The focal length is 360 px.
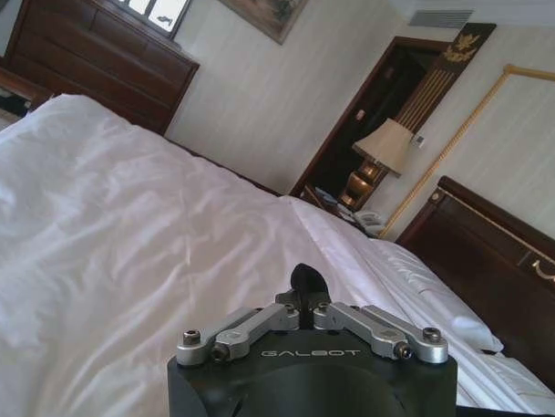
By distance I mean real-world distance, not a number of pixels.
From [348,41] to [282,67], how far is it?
27.09 inches

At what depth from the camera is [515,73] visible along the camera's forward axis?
225.4cm

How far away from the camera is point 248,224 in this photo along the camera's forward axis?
50.06 inches

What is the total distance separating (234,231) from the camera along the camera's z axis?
115.4cm

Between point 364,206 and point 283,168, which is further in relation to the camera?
point 283,168

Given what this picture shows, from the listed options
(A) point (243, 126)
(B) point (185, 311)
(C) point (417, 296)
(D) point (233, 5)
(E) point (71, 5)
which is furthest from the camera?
(A) point (243, 126)

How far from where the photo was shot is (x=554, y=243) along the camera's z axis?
5.438ft

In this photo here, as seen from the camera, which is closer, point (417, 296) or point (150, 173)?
point (150, 173)

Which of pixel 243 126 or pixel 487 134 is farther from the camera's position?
pixel 243 126

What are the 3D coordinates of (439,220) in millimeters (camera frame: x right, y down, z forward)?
(1018, 75, 2243)

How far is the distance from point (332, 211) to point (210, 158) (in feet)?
5.37

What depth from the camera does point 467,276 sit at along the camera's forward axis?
1.95 metres

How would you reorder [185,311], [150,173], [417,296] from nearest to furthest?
1. [185,311]
2. [150,173]
3. [417,296]

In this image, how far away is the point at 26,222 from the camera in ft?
2.16

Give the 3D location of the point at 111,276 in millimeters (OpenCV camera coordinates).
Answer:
(-310, 128, 668)

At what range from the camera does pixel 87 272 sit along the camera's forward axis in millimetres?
642

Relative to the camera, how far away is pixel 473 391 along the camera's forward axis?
1002 millimetres

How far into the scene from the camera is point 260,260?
1.08 m

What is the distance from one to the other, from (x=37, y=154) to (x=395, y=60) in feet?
11.09

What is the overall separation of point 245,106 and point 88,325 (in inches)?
123.50

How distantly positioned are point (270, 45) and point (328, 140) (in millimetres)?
1083

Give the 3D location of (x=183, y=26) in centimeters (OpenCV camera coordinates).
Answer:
(-78.6, -151.7, 303.1)

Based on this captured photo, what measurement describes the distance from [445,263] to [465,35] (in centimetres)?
178.4
